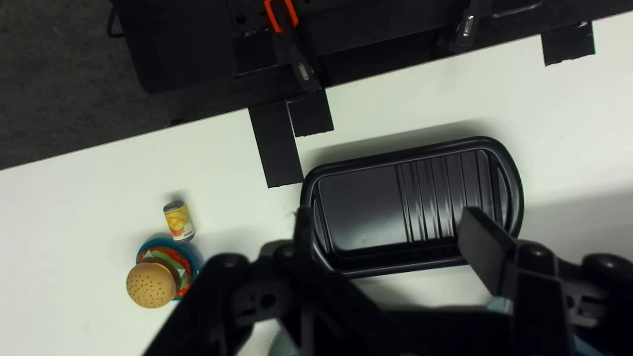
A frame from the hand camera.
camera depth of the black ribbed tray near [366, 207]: 47 centimetres
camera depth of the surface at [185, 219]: 50 centimetres
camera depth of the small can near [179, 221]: 50 centimetres
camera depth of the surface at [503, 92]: 41 centimetres
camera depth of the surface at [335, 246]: 49 centimetres
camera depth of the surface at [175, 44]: 44 centimetres
